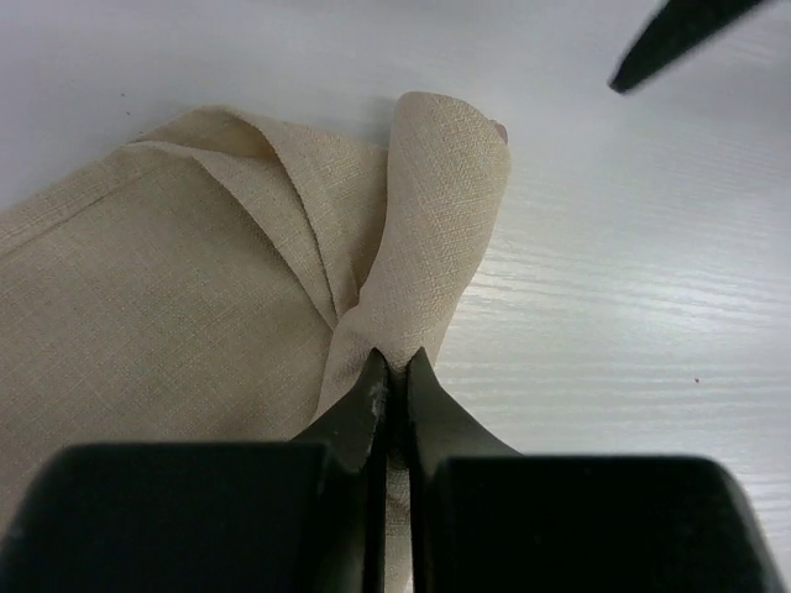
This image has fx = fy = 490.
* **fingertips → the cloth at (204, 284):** 0.067 m
